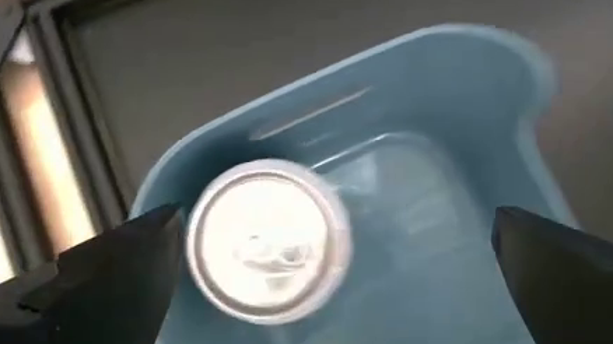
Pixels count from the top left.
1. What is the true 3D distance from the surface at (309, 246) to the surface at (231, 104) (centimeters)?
Looks like 16.6 centimeters.
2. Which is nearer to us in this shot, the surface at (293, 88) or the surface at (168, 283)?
The surface at (168, 283) is closest.
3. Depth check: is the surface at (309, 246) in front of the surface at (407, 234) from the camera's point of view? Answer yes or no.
yes
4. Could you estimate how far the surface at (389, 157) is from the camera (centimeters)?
Its depth is about 30.5 centimeters.
